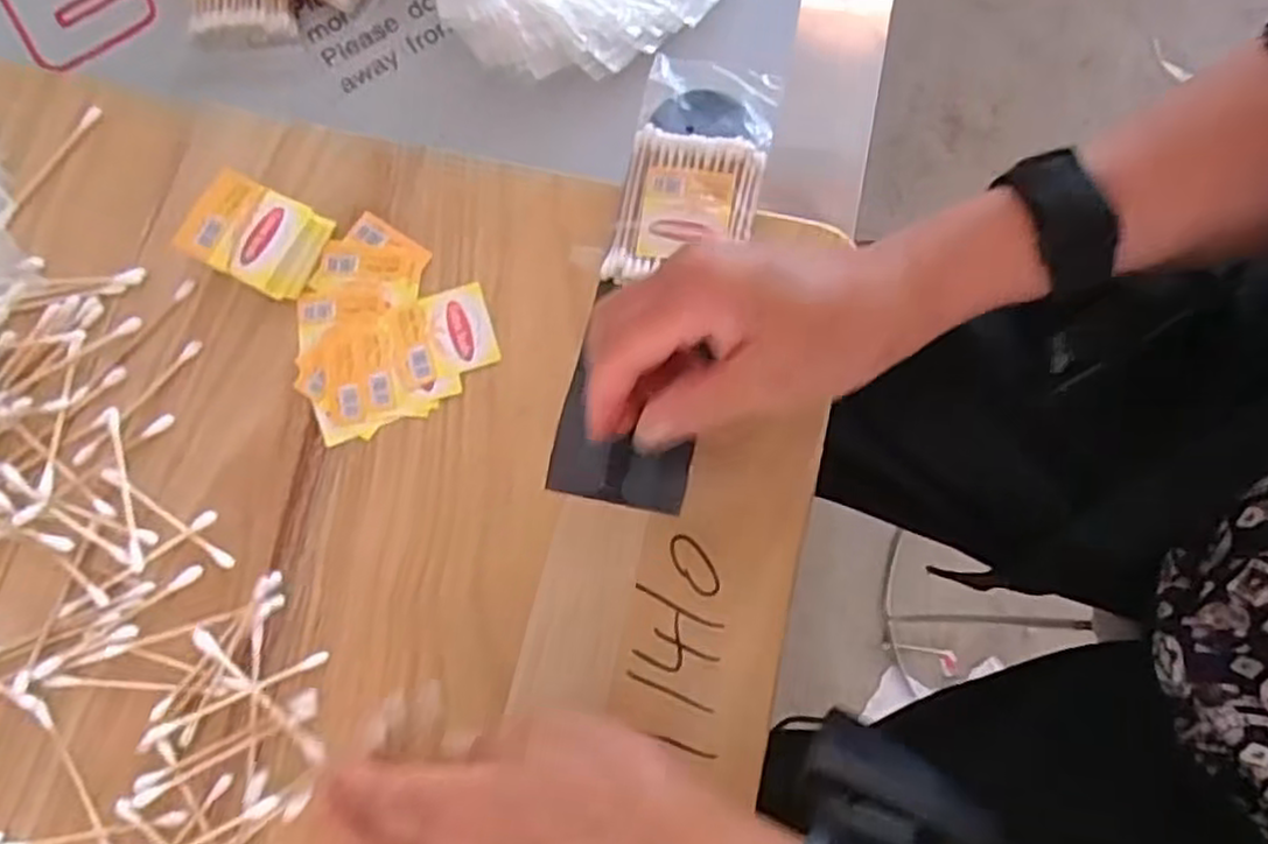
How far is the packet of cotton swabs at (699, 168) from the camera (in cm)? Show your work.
Edge pixels: (667, 55), (611, 285)
Physical size ~ 10.9 cm
Apparent size = sqrt((667 - 611)**2 + (285 - 55)**2) = 237 px
Focal length ~ 830 px
Distance = focal length * physical size / apparent size = 830 * 10.9 / 237 = 38.2 cm
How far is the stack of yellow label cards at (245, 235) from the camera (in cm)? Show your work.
Edge pixels: (193, 204), (318, 267)
Physical size ~ 6.2 cm
Apparent size = sqrt((318 - 193)**2 + (267 - 204)**2) = 140 px
Distance = focal length * physical size / apparent size = 830 * 6.2 / 140 = 36.8 cm
